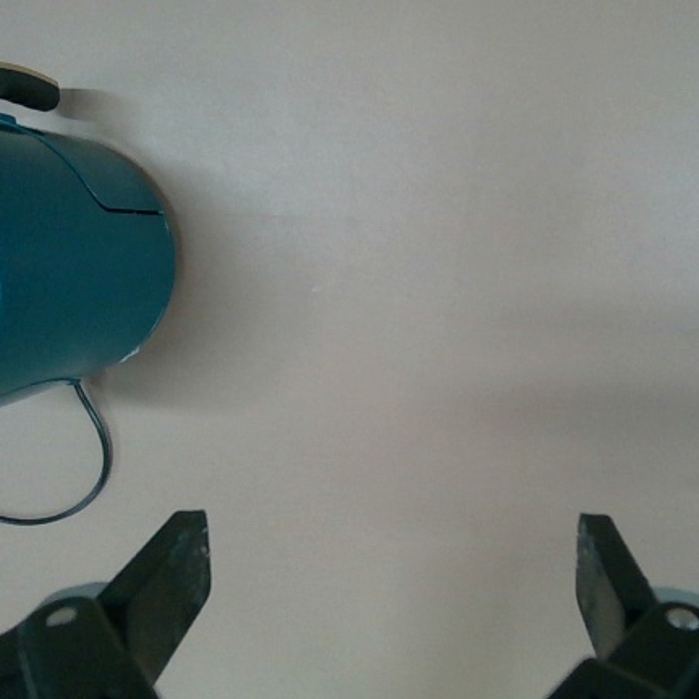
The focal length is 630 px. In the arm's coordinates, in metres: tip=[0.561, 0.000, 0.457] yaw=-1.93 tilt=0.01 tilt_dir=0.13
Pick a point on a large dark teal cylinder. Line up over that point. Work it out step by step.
Large dark teal cylinder: at (41, 238)
Where the gripper would land: (425, 343)
Error right in the image ≈ -0.252 m
Error up in the image ≈ 0.100 m
Image right, in the arm's axes = (cos(yaw), sin(yaw)) = (cos(-1.93), sin(-1.93)) = (-0.352, -0.936)
Image up, in the arm's axes = (-sin(yaw), cos(yaw)) = (0.936, -0.352)
Move = error right · image right + error up · image up = -0.252 · (-0.352, -0.936) + 0.100 · (0.936, -0.352) = (0.182, 0.201) m
Goal = tip + move = (0.561, 0.000) + (0.182, 0.201) = (0.743, 0.201) m
Length of the move = √(0.182² + 0.201²) = 0.271 m
Lined up before the move (within 0.02 m)? 0.271 ≥ 0.02, so no
